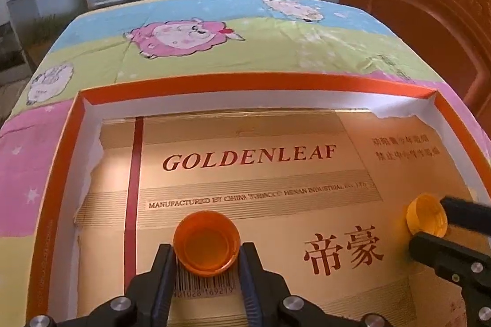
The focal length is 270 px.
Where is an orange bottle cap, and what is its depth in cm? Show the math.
Location: (207, 240)
Opposite edges: (189, 214), (223, 271)
Size in the image = sqrt((223 - 189)^2 + (271 - 214)^2) = 66 px
True size: about 3.0 cm
Distance from the camera = focal length * true size / size in the image = 270 * 3.0 / 66 = 12.3 cm
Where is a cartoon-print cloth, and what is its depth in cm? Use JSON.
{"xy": [222, 32], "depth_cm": 27.6}
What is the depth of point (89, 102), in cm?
16.7
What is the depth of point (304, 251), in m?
0.127
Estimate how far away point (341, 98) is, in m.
0.182
